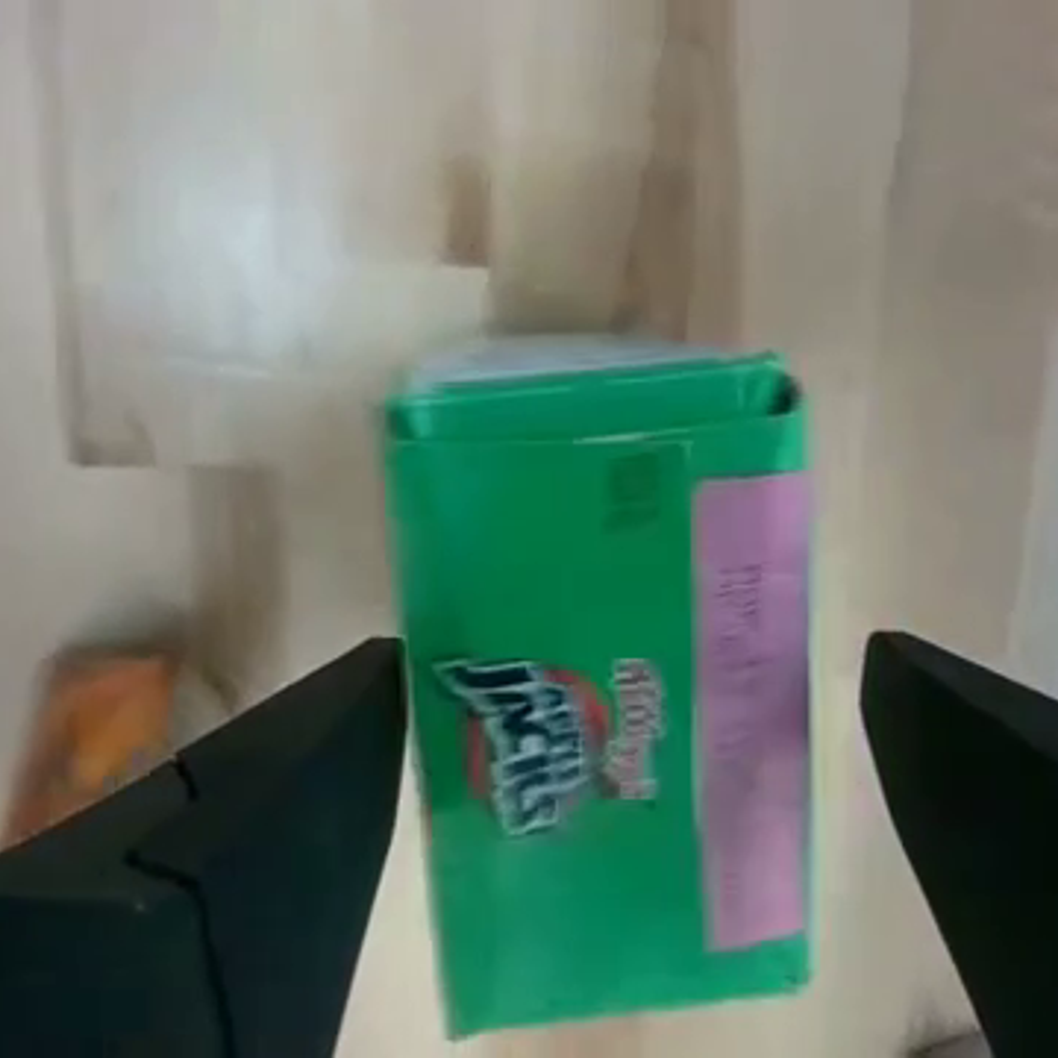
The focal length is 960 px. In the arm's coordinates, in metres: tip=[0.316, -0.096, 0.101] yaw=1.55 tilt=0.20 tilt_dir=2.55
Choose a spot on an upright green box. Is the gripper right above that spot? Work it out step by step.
Upright green box: pixel (589, 706)
Spot straight below the gripper: (660, 683)
Offset right in the picture ≈ -0.009 m
Offset up in the picture ≈ 0.002 m
Picture right, in the arm's axes = (cos(yaw), sin(yaw)) = (cos(1.55), sin(1.55)) = (0.021, 1.000)
Picture up, in the arm's axes = (-sin(yaw), cos(yaw)) = (-1.000, 0.021)
Move = offset right × picture right + offset up × picture up = -0.009 × (0.021, 1.000) + 0.002 × (-1.000, 0.021) = (-0.002, -0.009) m
Goal = tip + move = (0.316, -0.096) + (-0.002, -0.009) = (0.314, -0.105) m
Length of the move = √((-0.002)² + (-0.009)²) = 0.009 m
Lined up (within 0.02 m)? 0.009 < 0.02, so yes
